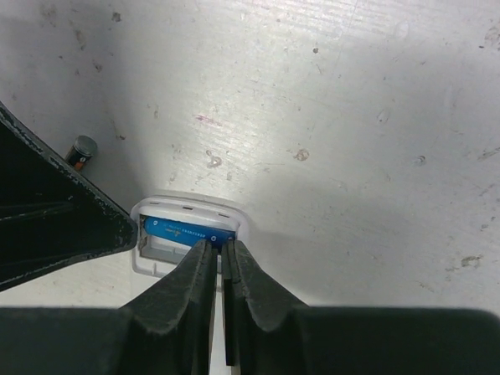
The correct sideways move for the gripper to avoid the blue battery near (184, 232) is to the right.
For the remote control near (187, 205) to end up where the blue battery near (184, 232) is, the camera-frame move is 0.0 cm to the left, 1.2 cm down and 0.8 cm back.
